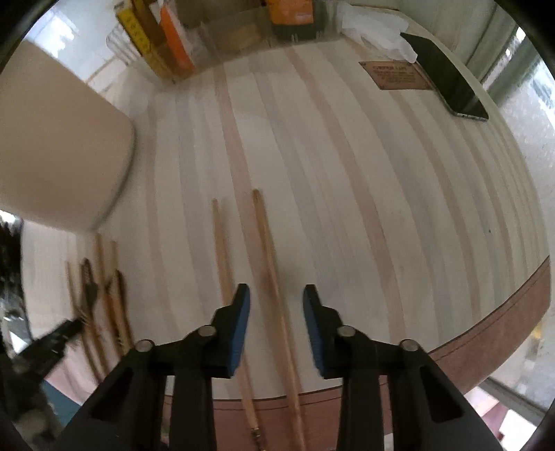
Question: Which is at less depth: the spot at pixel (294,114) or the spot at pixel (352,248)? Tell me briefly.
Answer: the spot at pixel (352,248)

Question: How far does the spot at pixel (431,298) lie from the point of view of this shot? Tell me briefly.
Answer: It's 12.2 cm away.

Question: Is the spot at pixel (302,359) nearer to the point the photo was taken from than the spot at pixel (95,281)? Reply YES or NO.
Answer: YES

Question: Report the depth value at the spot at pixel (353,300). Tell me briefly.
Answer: Its depth is about 13.0 cm.

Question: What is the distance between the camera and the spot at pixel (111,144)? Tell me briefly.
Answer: Around 14.0 cm.

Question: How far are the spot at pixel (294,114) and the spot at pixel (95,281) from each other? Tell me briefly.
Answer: About 25.6 cm, straight-line.

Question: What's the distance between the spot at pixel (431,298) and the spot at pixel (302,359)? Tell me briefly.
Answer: 10.3 cm

